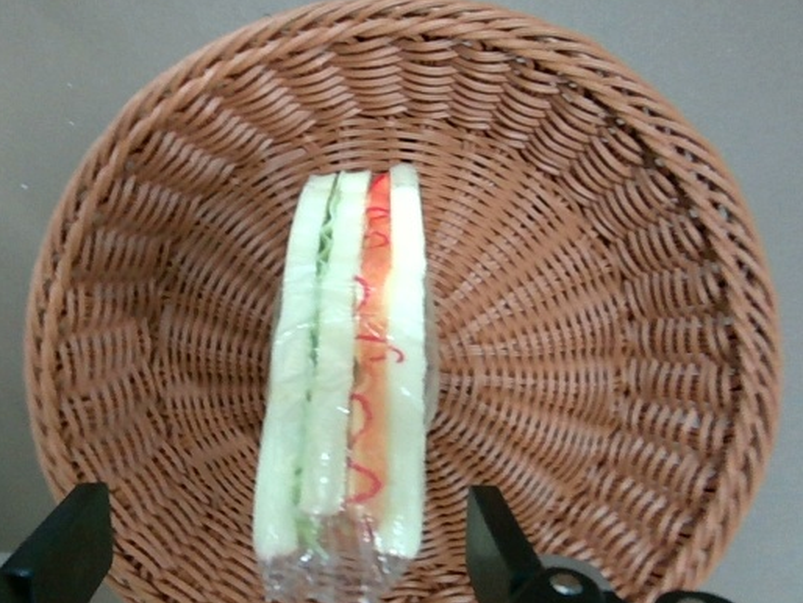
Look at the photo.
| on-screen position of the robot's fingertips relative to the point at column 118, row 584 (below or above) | above |
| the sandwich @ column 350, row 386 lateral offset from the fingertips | 1.6 cm right |
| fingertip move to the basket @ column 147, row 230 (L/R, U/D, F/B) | 7.0 cm left / 6.5 cm up / 11.2 cm forward |
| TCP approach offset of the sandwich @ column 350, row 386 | 2.7 cm |
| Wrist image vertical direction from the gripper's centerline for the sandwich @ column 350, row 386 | up |
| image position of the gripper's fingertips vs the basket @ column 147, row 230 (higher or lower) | lower |
